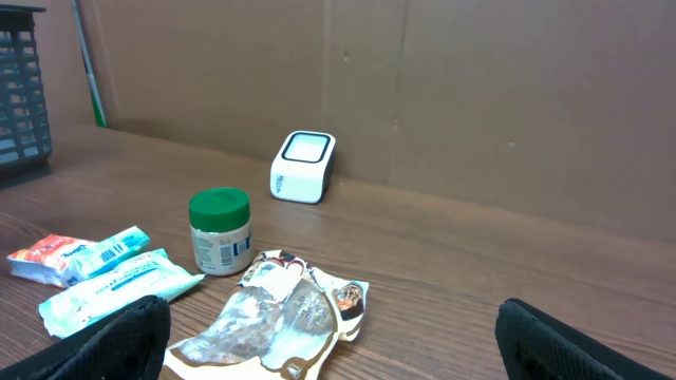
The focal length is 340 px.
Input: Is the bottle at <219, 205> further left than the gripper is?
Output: Yep.
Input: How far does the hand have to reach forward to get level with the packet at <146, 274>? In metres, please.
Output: 0.205m.
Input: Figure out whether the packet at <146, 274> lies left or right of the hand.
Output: Left.
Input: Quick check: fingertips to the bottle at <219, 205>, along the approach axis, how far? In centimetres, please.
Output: 25.8cm.
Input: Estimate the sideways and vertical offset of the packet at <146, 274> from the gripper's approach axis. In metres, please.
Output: Left: 0.192m, down: 0.152m.
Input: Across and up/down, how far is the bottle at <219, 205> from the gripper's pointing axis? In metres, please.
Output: Left: 0.127m, down: 0.100m.
